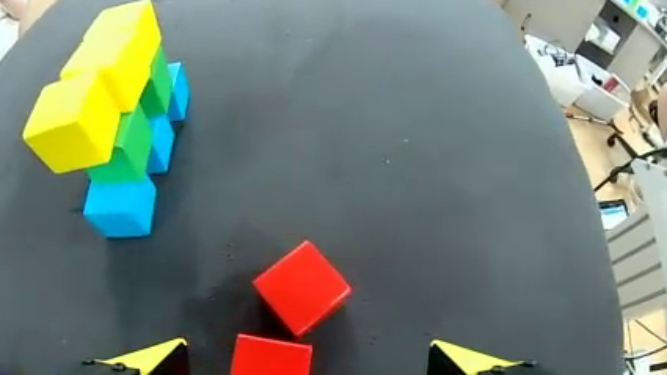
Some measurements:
Query: Horizontal direction for moving the placed green cube at [132, 140] to the red cube at [300, 287]? (left/right)
Result: right
Query: Looking at the gripper camera image, is the red cube at [300, 287] narrower than 0.5 in? (Y/N)
Result: N
Query: Keeping the red cube at [300, 287] where it is, which way must the yellow cube at [69, 131] be moved to reach it, right or left?
Result: right
Query: Going from the blue cube at [120, 206] to the red cube at [300, 287], what are the camera-frame left/right, up/down and forward/back distances?
Result: 3.6 in right; 1.4 in down; 0.4 in back
Query: Is the blue cube at [120, 206] farther from the camera than the yellow cube at [69, 131]? Answer farther if so, closer if not.
Result: farther
Query: With respect to the picture, does the placed green cube at [132, 140] head down or up to reach the red cube at [300, 287]?
Result: down
Query: Down or up in the picture: which way must the red cube at [300, 287] go to end up at the yellow cube at [69, 131]?
Result: up
